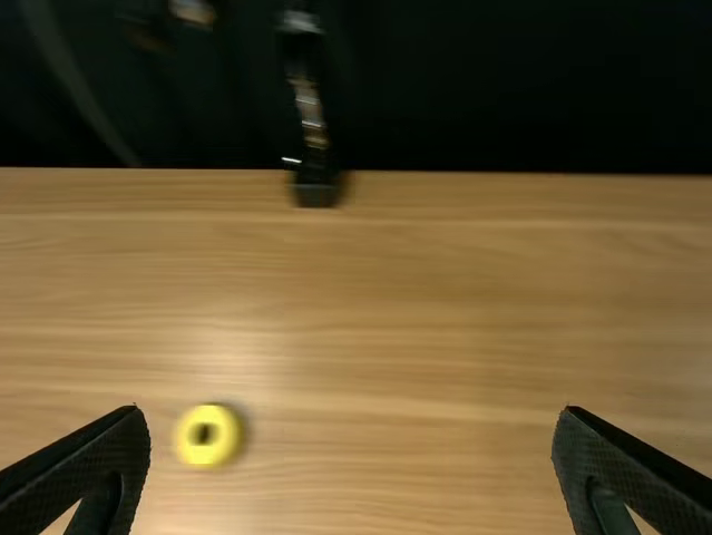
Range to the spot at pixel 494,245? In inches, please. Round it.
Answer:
The depth is 16 inches.
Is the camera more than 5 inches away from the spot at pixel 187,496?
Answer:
Yes
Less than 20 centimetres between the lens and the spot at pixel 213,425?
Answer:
No
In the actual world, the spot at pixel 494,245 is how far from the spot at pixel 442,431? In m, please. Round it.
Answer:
Best guess: 0.17 metres.
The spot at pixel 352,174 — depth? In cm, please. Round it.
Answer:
The camera is 45 centimetres from the spot at pixel 352,174.
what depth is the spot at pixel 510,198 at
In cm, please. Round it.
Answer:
It's roughly 42 centimetres from the lens.
